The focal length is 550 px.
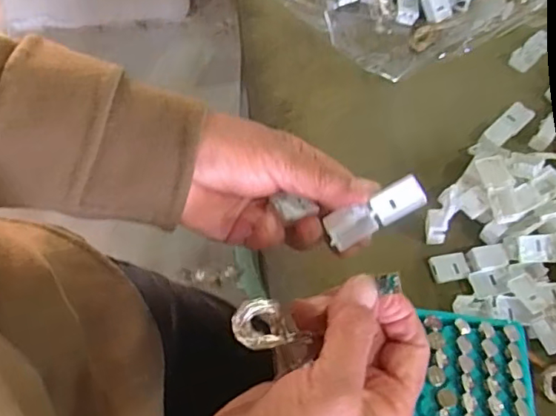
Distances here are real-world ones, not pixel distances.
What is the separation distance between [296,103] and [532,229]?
205 mm

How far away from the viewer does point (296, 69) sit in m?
0.470

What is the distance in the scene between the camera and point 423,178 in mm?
439

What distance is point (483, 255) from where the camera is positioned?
39.4 centimetres

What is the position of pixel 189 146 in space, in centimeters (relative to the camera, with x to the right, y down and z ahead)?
(-4.6, -3.2, 28.9)

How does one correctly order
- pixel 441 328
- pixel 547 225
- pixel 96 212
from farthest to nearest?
pixel 547 225 → pixel 441 328 → pixel 96 212

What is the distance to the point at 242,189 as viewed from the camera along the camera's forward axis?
0.985ft

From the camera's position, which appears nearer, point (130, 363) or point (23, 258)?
point (23, 258)

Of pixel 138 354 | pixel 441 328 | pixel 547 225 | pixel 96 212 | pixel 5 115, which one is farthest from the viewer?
pixel 138 354

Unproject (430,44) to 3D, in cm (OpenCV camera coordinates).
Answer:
(13.4, -14.4, 48.8)

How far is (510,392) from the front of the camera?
1.090 feet

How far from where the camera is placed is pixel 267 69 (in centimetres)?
46.9

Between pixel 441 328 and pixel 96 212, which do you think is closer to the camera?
pixel 96 212

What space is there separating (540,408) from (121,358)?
29.8cm

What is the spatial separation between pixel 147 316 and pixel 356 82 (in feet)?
0.864

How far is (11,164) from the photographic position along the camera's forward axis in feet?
0.905

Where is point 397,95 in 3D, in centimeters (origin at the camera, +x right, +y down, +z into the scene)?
(10.1, -9.5, 47.0)

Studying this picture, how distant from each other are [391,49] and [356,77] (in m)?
0.049

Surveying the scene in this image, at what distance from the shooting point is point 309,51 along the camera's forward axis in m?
0.479

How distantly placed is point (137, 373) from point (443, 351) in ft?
0.757

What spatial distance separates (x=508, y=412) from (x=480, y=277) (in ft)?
0.312

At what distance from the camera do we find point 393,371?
264mm

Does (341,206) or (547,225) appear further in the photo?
(547,225)
